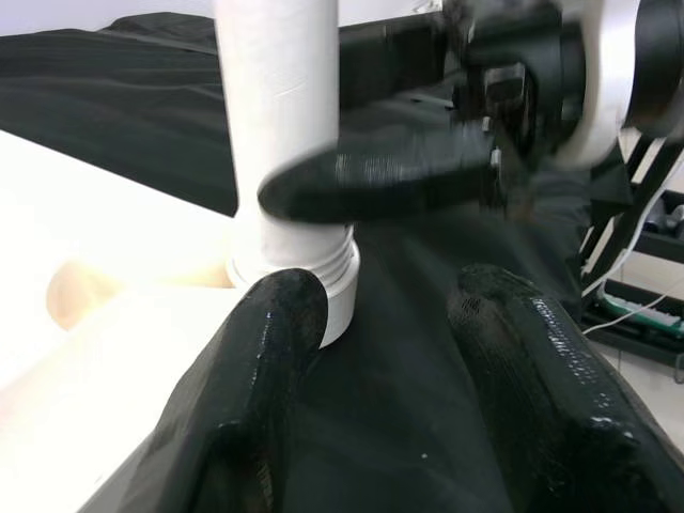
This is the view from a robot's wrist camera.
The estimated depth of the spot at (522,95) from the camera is 13.2 cm.
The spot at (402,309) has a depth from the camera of 23.5 cm.
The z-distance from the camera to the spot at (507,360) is 6.9 cm.
